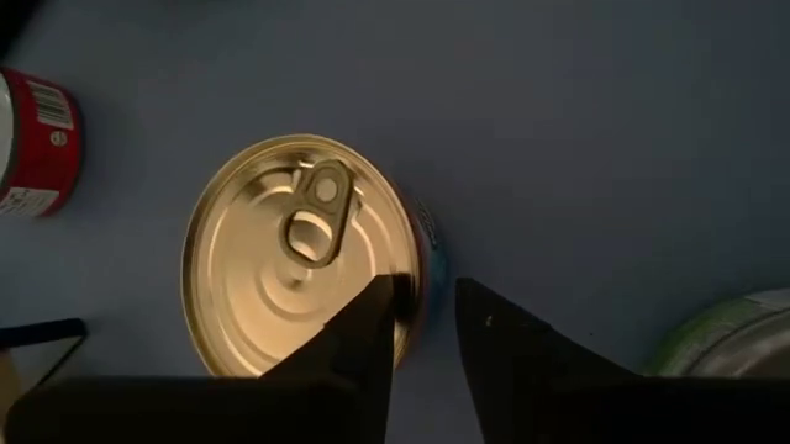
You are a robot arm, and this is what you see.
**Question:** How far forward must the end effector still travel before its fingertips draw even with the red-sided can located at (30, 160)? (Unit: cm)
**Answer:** 10.4

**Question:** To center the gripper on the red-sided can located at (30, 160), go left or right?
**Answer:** left

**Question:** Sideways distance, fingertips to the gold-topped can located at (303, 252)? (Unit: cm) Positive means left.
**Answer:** 3.7

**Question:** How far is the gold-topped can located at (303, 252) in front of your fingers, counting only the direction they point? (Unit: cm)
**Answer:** 0.6

